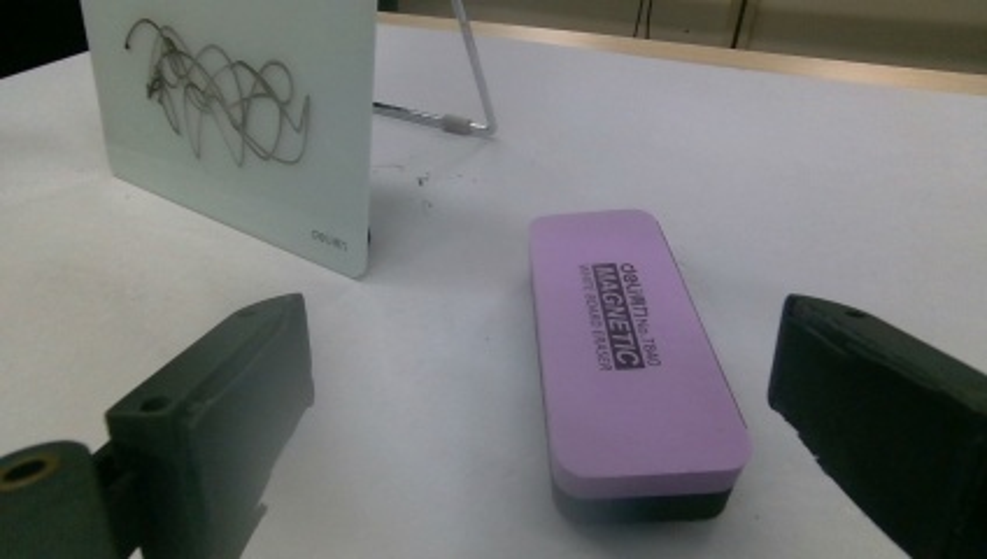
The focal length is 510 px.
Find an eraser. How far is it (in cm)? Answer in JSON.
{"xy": [648, 441], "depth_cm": 12.9}
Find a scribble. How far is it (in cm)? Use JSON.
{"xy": [203, 87], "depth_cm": 24.1}
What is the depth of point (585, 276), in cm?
17.4
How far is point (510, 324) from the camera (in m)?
0.198
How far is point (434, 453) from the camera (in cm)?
16.1
